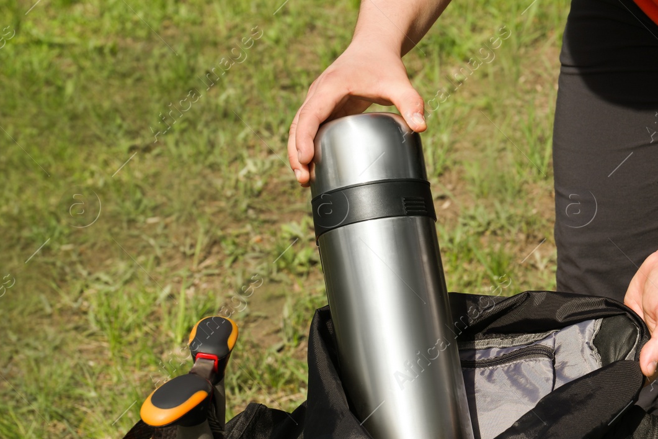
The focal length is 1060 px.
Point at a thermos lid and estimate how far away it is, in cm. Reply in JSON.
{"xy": [365, 152], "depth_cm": 81.6}
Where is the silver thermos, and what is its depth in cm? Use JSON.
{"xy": [389, 291], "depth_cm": 81.9}
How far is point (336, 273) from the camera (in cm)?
83.1
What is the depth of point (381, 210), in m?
0.817
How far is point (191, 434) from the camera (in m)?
0.735
